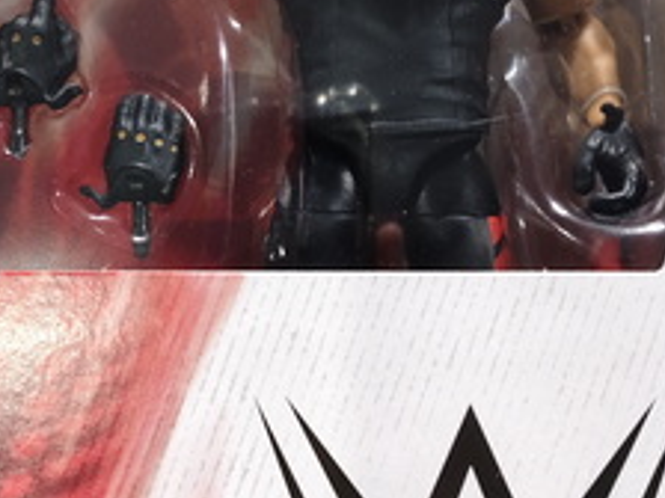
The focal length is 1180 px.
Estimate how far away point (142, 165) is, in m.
0.189
